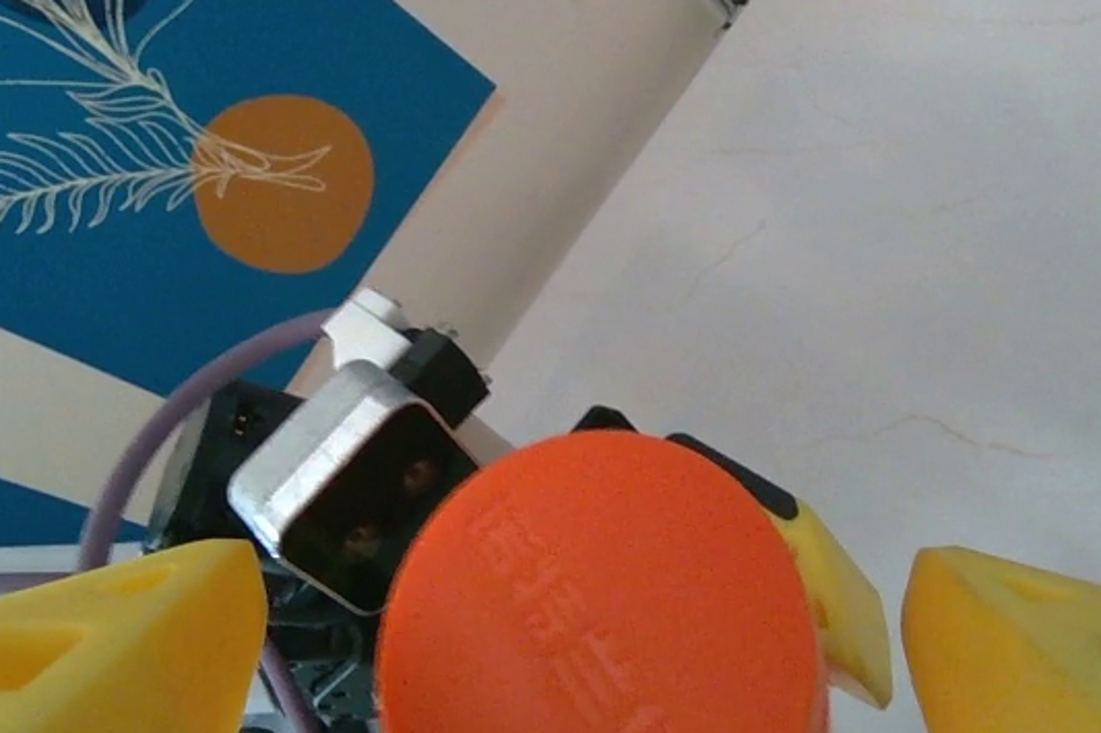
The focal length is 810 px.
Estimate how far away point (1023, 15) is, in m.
0.54
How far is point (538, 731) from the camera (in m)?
0.08
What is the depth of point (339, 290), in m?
0.77
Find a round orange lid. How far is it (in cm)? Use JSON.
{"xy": [598, 620], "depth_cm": 8.5}
